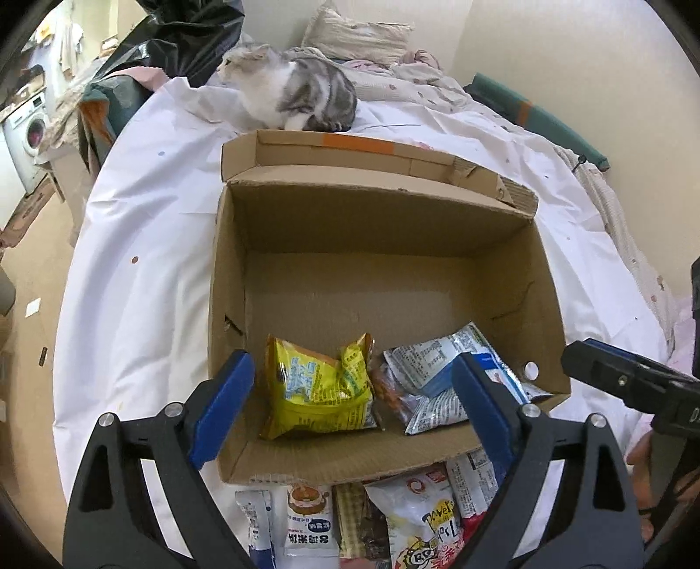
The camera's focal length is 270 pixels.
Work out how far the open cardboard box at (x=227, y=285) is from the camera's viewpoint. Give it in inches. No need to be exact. 6 inches
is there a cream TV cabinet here No
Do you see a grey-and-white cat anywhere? Yes
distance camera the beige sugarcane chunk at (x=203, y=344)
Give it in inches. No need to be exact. This image doesn't seem to have a beige sugarcane chunk in it.
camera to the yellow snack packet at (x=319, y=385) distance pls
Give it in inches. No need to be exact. 7 inches
